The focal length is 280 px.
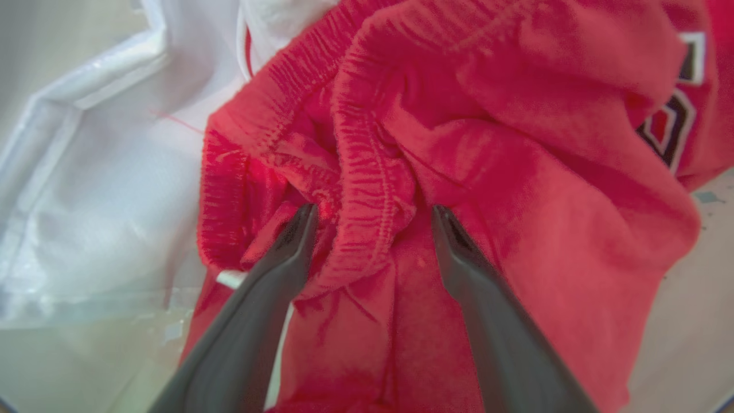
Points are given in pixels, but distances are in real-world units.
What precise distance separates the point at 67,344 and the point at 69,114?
0.226ft

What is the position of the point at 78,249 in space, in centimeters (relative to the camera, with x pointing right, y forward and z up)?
(-8.8, 8.0, -1.7)

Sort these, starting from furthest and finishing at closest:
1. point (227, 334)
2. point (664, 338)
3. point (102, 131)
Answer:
point (664, 338)
point (102, 131)
point (227, 334)

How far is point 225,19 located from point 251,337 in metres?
0.100

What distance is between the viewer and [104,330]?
0.286 feet

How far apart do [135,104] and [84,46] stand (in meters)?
0.020

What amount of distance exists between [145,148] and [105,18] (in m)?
0.039

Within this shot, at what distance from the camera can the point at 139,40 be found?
8.0 cm

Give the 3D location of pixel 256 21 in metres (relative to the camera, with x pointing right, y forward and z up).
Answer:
(-0.039, 0.096, 0.061)

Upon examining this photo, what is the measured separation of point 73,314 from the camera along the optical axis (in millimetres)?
80

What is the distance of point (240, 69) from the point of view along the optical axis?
0.354 ft

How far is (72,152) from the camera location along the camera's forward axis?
7.6 cm

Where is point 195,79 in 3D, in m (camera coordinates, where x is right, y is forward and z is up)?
(-0.061, 0.097, 0.041)

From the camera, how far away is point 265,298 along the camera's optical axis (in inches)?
2.70

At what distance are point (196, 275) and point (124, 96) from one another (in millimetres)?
73

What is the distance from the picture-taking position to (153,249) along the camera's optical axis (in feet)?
0.329

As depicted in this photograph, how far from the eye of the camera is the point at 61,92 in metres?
0.071

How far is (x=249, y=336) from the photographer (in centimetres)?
6.1

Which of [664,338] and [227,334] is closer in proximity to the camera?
[227,334]

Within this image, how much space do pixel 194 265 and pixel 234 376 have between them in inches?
3.01

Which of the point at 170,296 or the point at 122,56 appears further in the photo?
the point at 170,296

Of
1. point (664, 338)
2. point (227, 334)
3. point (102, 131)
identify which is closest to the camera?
point (227, 334)
